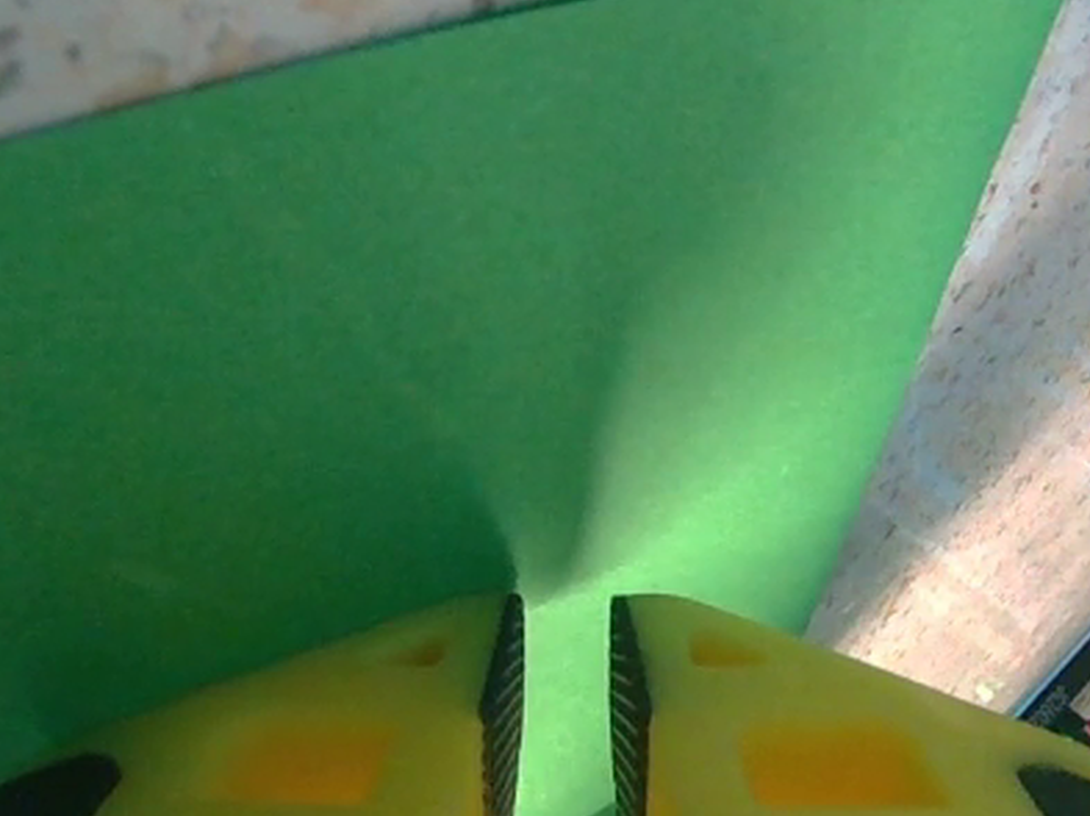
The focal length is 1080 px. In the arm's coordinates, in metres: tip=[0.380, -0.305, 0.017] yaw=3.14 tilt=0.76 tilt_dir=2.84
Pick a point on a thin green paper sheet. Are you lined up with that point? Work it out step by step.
Thin green paper sheet: at (356, 306)
Going straight down, the gripper lands at: (536, 617)
Offset right in the picture ≈ -0.012 m
Offset up in the picture ≈ 0.044 m
Picture right, in the arm's axes = (cos(yaw), sin(yaw)) = (cos(3.14), sin(3.14)) = (-1.000, 0.002)
Picture up, in the arm's axes = (-sin(yaw), cos(yaw)) = (-0.002, -1.000)
Move = offset right * picture right + offset up * picture up = -0.012 * (-1.000, 0.002) + 0.044 * (-0.002, -1.000) = (0.012, -0.044) m
Target = tip + move = (0.380, -0.305) + (0.012, -0.044) = (0.392, -0.349) m
Length of the move = sqrt(0.012^2 + (-0.044)^2) = 0.046 m
Lined up (within 0.02 m)? 0.046 >= 0.02, so no
